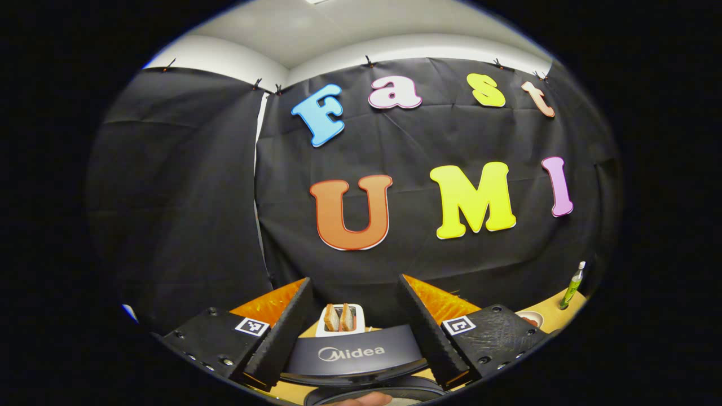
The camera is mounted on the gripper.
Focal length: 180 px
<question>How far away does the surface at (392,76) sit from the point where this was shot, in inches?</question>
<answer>Approximately 23.7 in.</answer>
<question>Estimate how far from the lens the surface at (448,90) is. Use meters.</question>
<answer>0.545 m from the camera.</answer>
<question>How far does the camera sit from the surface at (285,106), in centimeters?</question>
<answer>Looks like 70.6 cm.</answer>
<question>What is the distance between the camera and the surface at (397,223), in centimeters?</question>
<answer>It's 55.6 cm away.</answer>
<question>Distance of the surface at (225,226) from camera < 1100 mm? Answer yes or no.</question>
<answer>Yes</answer>
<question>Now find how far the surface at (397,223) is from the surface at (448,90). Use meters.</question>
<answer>About 0.668 m, straight-line.</answer>
